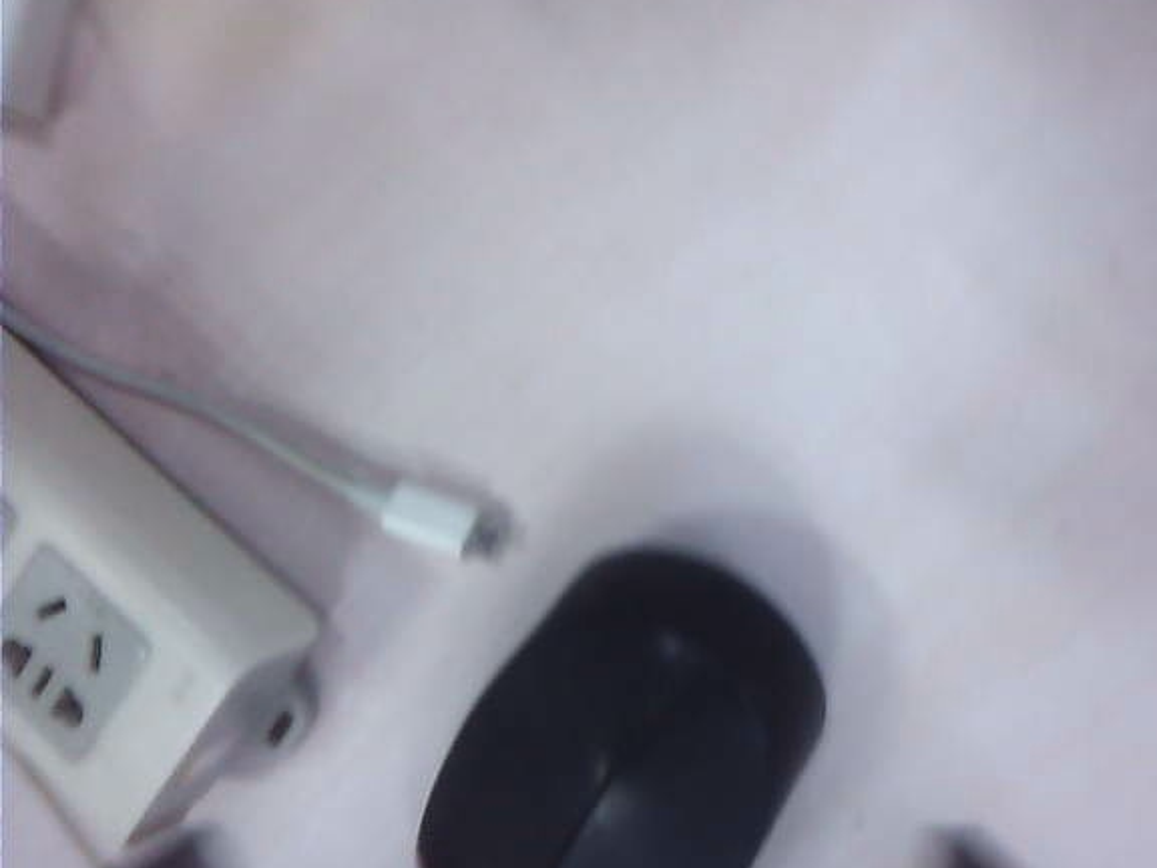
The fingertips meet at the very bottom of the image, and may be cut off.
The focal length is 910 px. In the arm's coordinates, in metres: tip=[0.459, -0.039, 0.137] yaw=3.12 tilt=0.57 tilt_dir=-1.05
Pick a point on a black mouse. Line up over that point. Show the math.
Black mouse: at (625, 762)
Spot straight below the gripper: (733, 679)
Error right in the image ≈ -0.018 m
Error up in the image ≈ -0.015 m
Image right, in the arm's axes = (cos(yaw), sin(yaw)) = (cos(3.12), sin(3.12)) = (-1.000, 0.022)
Image up, in the arm's axes = (-sin(yaw), cos(yaw)) = (-0.022, -1.000)
Move = error right × image right + error up × image up = -0.018 × (-1.000, 0.022) + (-0.015) × (-0.022, -1.000) = (0.018, 0.015) m
Goal = tip + move = (0.459, -0.039) + (0.018, 0.015) = (0.477, -0.024) m
Distance to move = √(0.018² + 0.015²) = 0.023 m
Lined up to begin with (within 0.02 m)? 0.023 ≥ 0.02, so no
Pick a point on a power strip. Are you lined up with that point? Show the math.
Power strip: at (99, 674)
Spot straight below the gripper: (733, 679)
Error right in the image ≈ -0.132 m
Error up in the image ≈ -0.009 m
Image right, in the arm's axes = (cos(yaw), sin(yaw)) = (cos(3.12), sin(3.12)) = (-1.000, 0.022)
Image up, in the arm's axes = (-sin(yaw), cos(yaw)) = (-0.022, -1.000)
Move = error right × image right + error up × image up = -0.132 × (-1.000, 0.022) + (-0.009) × (-0.022, -1.000) = (0.132, 0.006) m
Goal = tip + move = (0.459, -0.039) + (0.132, 0.006) = (0.591, -0.033) m
Distance to move = √(0.132² + 0.006²) = 0.132 m
Lined up (within 0.02 m)? 0.132 ≥ 0.02, so no
